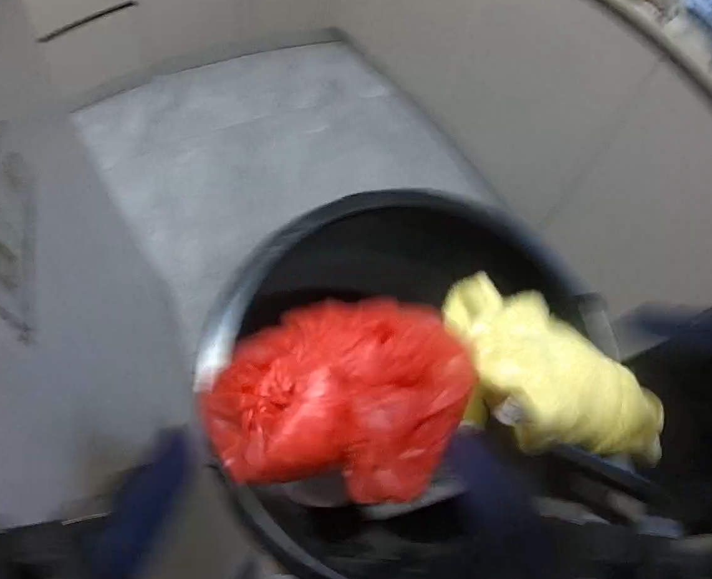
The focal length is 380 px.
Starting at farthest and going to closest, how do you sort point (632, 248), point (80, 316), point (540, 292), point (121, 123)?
point (121, 123), point (632, 248), point (80, 316), point (540, 292)

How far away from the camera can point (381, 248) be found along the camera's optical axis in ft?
0.906

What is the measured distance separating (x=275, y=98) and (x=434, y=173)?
67.7cm

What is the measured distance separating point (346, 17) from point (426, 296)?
1.679 meters

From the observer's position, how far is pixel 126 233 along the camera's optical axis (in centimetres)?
65.7

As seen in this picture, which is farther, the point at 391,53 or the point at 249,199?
the point at 391,53

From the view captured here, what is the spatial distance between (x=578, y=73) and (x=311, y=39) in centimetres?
133.6

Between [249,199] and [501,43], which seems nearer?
[501,43]

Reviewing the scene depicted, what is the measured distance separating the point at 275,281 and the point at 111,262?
0.416 m

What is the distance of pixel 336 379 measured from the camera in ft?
0.357

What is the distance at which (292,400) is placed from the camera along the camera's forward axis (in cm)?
10.5

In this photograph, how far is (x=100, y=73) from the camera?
1171mm

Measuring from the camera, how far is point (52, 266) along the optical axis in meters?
0.285

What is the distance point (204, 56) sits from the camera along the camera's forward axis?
138.6 centimetres

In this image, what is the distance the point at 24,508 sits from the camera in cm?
12.3

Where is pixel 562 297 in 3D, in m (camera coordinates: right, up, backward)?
(0.138, -0.002, -0.228)

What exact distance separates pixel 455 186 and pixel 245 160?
694mm

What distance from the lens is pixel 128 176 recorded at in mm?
1079

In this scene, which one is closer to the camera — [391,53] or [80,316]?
[80,316]

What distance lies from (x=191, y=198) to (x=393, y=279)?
0.962 metres

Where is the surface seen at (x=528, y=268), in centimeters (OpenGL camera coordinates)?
(11.8, 1.6, -24.3)

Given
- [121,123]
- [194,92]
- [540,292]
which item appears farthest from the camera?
[194,92]

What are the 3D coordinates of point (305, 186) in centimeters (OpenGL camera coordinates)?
(-14.9, 31.8, -113.3)
